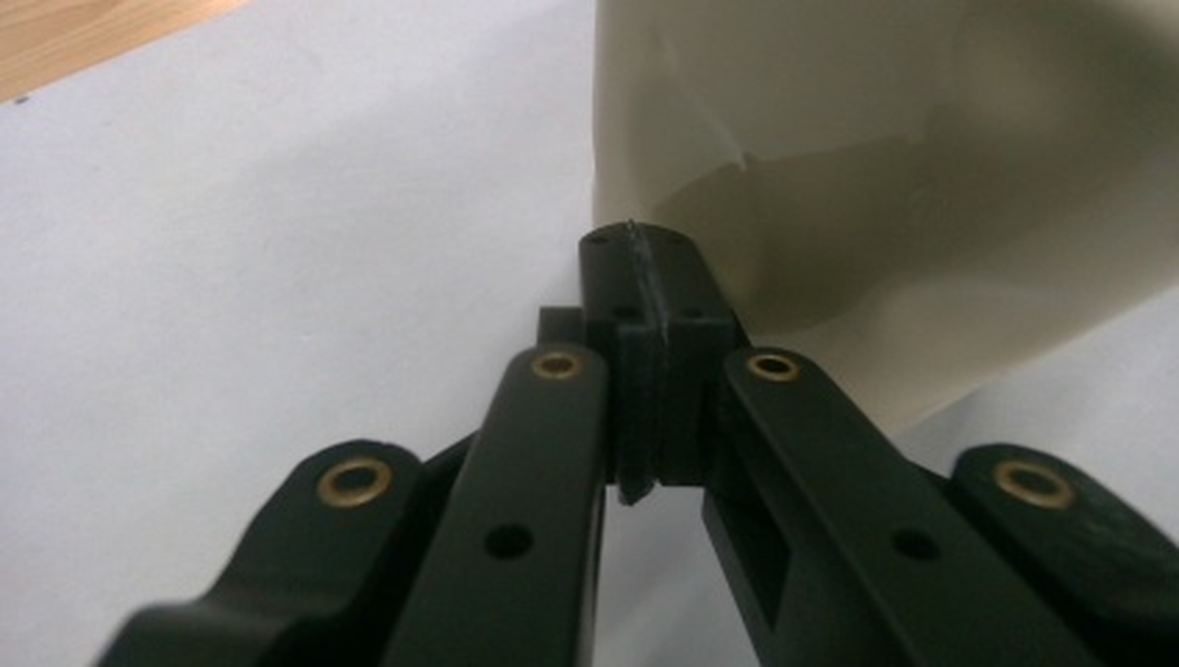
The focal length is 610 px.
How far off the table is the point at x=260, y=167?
0.0 centimeters
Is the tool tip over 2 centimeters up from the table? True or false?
true
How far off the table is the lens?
13.0 centimeters
